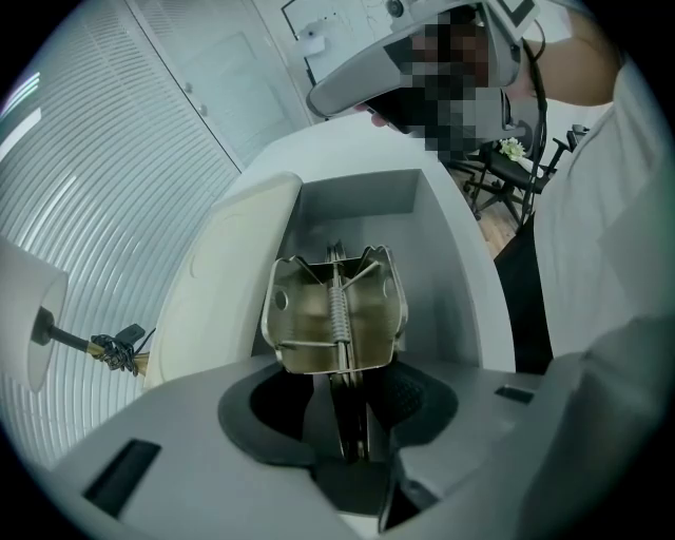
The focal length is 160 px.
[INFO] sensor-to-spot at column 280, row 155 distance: 445 mm
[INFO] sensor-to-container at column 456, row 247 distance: 84 mm
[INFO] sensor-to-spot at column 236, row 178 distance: 494 mm
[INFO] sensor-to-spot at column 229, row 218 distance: 151 mm
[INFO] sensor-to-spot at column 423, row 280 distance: 136 mm
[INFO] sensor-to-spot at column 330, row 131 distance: 437 mm
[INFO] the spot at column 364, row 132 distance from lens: 352 mm
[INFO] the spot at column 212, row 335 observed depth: 83 mm
